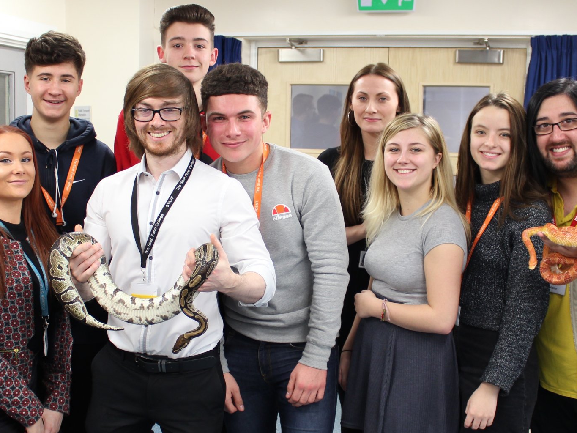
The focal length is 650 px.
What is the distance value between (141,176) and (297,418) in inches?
45.1

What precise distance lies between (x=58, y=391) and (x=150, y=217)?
2.70 feet

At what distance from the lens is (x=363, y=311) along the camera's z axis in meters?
2.61

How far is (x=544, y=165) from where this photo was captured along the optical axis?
260 centimetres

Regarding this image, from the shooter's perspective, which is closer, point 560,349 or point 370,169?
point 560,349

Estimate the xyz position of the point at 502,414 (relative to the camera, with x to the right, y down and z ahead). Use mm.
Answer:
(810, 751, 2486)

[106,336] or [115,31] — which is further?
[115,31]

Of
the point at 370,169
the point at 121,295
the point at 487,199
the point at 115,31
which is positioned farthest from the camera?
the point at 115,31

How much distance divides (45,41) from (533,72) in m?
4.53

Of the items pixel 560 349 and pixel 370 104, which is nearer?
pixel 560 349

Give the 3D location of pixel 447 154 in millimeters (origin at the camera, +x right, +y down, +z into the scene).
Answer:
(644, -252, 2694)

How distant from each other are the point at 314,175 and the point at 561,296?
106cm

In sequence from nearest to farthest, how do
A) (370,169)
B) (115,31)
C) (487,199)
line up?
(487,199) < (370,169) < (115,31)

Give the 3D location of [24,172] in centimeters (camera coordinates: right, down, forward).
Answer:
(-100, -17, 240)

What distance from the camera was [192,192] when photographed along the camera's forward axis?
2324 millimetres

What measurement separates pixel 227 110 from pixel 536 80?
435 centimetres

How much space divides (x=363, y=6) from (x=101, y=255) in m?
4.53

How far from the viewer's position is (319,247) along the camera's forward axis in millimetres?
2543

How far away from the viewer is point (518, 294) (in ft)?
7.94

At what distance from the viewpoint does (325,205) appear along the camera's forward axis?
256 cm

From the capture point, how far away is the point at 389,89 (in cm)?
313

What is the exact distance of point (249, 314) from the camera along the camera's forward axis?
2.58 meters

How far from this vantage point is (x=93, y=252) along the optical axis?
222 cm
